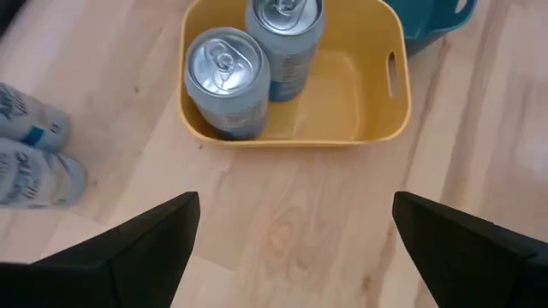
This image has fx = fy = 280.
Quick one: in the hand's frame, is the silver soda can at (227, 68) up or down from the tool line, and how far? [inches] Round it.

Shift 2 in up.

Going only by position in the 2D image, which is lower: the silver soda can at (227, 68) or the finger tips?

The finger tips are lower in the 2D image.

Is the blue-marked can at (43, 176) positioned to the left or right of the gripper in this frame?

I'm going with left.

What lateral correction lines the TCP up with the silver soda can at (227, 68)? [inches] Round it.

It's 2 in to the left.

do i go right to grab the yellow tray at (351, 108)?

Yep

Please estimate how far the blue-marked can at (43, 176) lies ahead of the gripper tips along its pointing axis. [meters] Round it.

Around 0.12 m to go.

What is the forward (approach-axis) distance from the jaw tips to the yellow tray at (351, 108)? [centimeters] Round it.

23 cm or so.

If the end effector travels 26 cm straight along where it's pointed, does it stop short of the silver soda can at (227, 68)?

Nope

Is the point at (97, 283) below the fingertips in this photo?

Yep.

